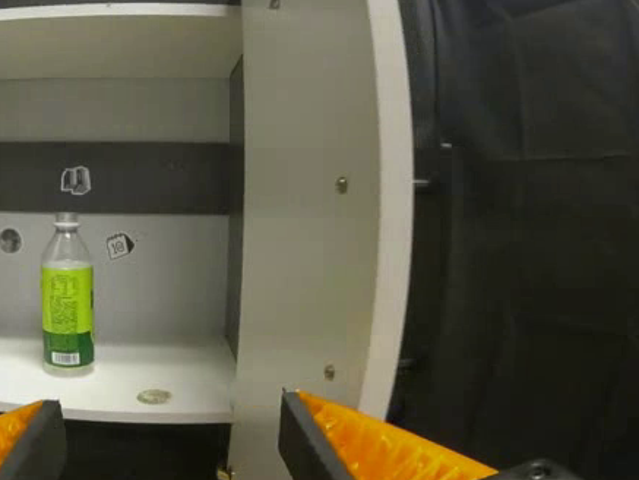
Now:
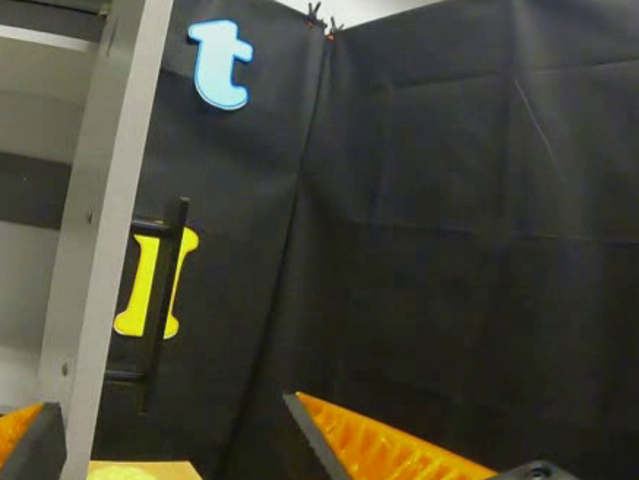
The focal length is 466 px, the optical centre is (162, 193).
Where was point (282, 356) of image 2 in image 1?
[455, 316]
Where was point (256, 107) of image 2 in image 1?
hidden
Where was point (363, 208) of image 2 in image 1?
[511, 149]
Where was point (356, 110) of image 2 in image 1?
[479, 47]
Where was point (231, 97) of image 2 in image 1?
hidden
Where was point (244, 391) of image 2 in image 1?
[423, 358]
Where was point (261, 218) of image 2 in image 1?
hidden
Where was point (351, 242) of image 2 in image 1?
[506, 186]
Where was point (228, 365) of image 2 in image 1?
hidden
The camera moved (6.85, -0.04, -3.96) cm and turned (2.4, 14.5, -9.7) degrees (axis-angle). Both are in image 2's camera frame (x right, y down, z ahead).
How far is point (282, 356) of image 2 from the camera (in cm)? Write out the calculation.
Match in image 1: (455, 316)
Lens distortion: too large to triangulate
Estimated depth: about 107.6 cm
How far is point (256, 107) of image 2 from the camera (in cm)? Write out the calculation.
Match in image 1: hidden, so can't triangulate
Estimated depth: about 118.5 cm
